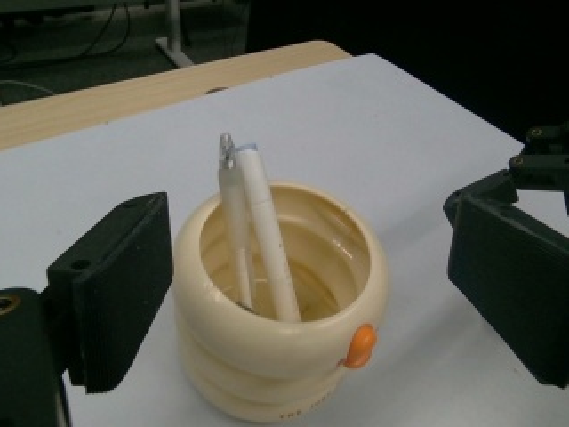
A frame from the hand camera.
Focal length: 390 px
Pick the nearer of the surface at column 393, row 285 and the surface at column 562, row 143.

surface at column 562, row 143

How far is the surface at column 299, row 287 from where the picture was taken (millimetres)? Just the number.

261

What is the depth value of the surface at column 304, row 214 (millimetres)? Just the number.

217

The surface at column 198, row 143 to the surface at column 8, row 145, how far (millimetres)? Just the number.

175

